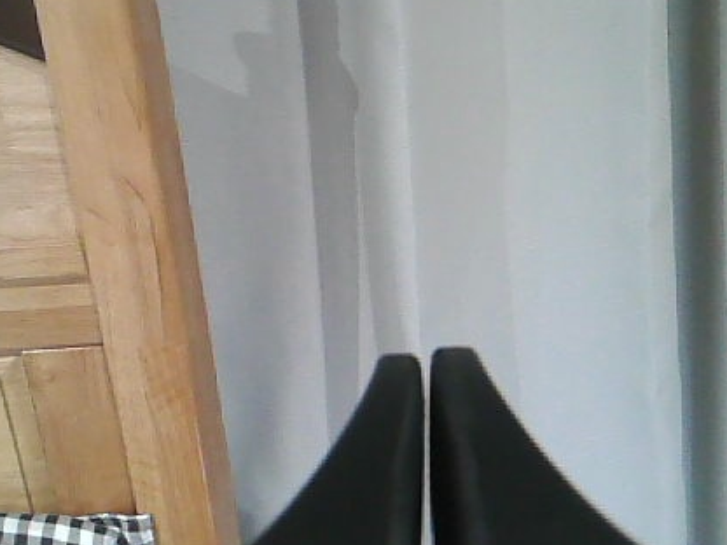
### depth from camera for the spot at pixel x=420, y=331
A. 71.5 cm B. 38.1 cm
A. 71.5 cm

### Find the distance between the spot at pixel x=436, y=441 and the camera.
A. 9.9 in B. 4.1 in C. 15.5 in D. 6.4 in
B. 4.1 in

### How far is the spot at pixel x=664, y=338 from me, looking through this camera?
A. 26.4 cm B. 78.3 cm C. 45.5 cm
B. 78.3 cm

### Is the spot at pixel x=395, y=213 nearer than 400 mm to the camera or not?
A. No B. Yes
A. No

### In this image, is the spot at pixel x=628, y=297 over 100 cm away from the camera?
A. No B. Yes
A. No

